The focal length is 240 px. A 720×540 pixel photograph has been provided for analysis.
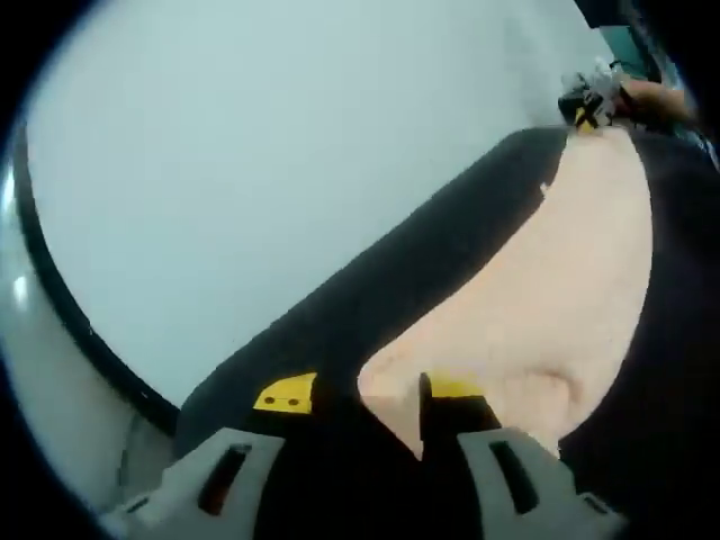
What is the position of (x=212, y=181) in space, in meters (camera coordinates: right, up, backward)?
(-0.253, 0.147, -0.316)

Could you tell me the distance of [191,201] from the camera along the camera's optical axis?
0.308 metres

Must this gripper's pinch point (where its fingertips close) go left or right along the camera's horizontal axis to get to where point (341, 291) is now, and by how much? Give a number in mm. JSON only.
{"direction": "left", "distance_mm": 35}

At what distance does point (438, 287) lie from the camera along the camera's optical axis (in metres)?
0.265

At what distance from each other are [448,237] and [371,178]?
0.202 meters

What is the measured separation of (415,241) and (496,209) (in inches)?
5.62

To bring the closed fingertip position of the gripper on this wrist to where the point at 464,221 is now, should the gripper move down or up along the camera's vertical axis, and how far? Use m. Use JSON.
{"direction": "up", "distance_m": 0.128}

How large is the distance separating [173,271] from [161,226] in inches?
3.24

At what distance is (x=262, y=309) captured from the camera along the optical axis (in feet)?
1.352

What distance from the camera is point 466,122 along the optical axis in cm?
50.7

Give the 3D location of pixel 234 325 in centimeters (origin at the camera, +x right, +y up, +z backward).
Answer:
(-24.5, -10.3, -39.3)

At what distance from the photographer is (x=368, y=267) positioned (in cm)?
40.1

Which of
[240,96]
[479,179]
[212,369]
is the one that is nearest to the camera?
[240,96]

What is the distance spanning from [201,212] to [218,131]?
0.142 meters

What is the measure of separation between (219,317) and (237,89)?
41.7 cm

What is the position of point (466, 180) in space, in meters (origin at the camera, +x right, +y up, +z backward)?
(0.229, 0.204, -0.477)

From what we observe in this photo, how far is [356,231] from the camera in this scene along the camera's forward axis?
0.456 meters

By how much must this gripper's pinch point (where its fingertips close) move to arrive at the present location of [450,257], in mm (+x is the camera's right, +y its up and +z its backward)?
(114, 68, -172)

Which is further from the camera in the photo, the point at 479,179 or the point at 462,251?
the point at 479,179

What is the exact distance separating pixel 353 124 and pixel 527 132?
1.995 ft

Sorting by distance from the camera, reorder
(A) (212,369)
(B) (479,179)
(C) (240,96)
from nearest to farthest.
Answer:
(C) (240,96) → (A) (212,369) → (B) (479,179)

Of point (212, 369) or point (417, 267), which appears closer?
point (417, 267)

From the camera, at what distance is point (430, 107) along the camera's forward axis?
0.451m

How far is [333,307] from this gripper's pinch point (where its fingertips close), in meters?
0.237

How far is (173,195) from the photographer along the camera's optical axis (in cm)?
28.9

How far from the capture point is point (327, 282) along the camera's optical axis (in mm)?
438

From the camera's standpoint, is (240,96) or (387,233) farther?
(387,233)
